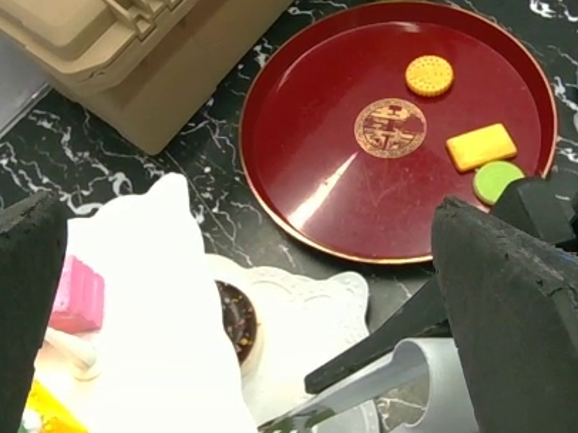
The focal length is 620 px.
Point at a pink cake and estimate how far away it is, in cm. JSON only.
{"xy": [77, 316], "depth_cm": 29.3}
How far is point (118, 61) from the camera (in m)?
0.524
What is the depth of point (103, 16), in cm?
51.3
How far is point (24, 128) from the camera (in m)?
0.746
